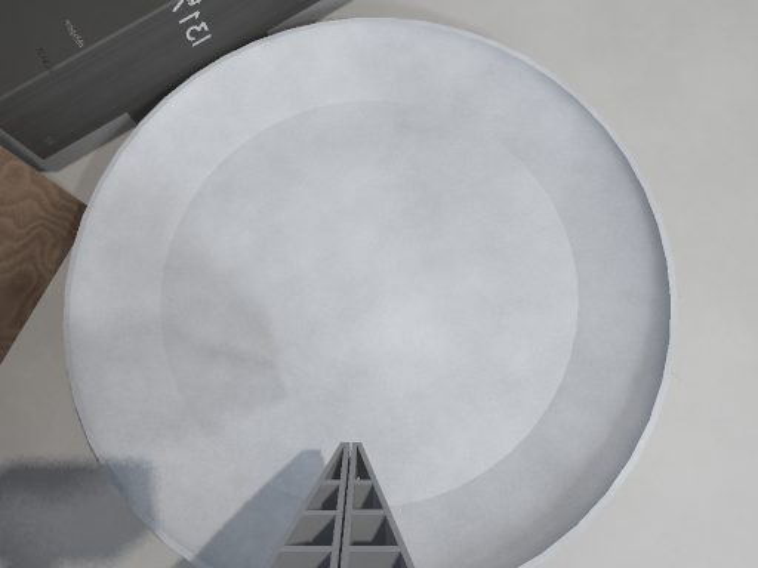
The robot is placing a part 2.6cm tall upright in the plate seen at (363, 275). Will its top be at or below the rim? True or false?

False

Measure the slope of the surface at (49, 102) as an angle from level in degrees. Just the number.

90

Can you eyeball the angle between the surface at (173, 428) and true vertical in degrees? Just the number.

72

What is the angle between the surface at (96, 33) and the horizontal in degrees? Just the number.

1

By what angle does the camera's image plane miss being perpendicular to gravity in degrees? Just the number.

15

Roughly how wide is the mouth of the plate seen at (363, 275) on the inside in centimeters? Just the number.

22.7

